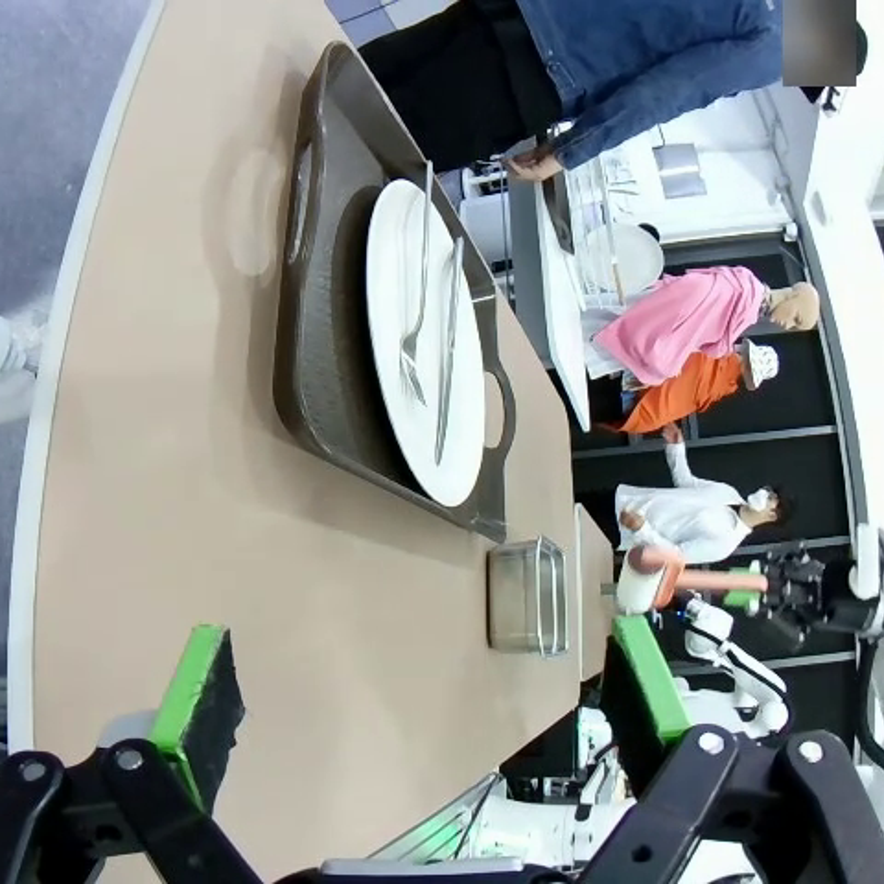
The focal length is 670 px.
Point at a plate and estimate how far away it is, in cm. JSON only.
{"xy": [430, 339], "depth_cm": 51.8}
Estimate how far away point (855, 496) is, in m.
3.55
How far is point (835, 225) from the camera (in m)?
3.67
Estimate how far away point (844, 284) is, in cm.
362.4
